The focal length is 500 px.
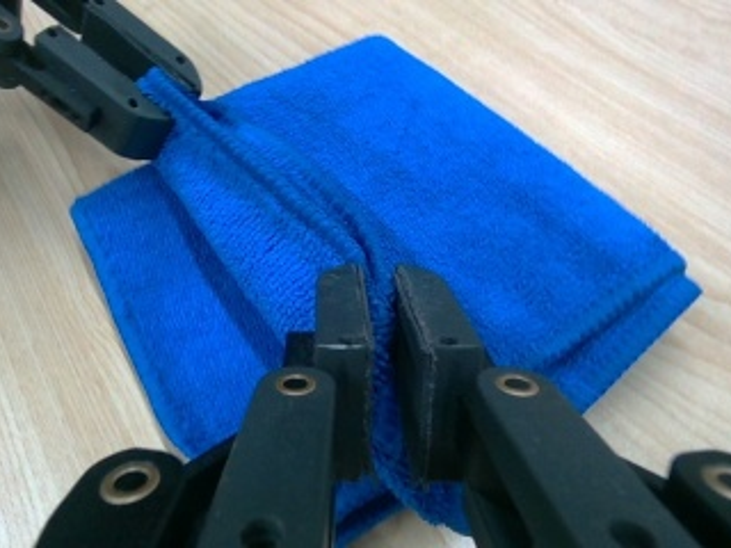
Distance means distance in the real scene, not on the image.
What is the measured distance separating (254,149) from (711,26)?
0.784 ft

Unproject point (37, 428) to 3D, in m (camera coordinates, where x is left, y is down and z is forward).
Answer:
(0.098, 0.046, 0.141)

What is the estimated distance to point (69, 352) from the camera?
154 mm

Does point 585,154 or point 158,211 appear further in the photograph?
point 585,154

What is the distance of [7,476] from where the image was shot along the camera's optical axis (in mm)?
133

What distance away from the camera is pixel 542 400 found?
67 millimetres

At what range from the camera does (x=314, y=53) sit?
0.796 feet

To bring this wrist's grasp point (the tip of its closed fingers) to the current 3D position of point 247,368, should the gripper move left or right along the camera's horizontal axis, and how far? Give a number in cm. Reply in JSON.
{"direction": "left", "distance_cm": 3.3}

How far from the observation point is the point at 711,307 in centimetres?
16.0

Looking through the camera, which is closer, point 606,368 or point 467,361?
point 467,361

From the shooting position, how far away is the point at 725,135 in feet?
0.664

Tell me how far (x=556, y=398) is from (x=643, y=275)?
69 mm

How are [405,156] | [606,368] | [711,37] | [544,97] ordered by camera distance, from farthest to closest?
1. [711,37]
2. [544,97]
3. [405,156]
4. [606,368]

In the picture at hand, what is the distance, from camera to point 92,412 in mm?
143

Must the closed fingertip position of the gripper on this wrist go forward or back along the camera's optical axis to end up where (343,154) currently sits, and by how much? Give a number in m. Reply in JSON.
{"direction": "forward", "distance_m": 0.053}

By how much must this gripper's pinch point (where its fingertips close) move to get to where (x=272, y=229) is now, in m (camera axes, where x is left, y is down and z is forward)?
(0.023, -0.017, 0.003)

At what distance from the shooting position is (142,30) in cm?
15.8

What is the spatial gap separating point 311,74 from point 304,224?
3.81 inches

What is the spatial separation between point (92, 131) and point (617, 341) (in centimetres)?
15.1

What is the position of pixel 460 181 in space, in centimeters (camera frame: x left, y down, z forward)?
(-2.9, -2.9, 15.6)

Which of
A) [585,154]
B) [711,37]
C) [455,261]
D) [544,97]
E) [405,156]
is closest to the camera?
[455,261]

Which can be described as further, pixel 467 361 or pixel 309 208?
pixel 309 208

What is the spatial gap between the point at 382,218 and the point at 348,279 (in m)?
0.052

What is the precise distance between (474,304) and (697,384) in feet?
0.248

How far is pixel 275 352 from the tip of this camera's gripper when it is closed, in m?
0.030

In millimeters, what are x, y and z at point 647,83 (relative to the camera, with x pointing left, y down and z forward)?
(-122, -83, 222)

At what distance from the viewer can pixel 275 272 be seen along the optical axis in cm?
10.9
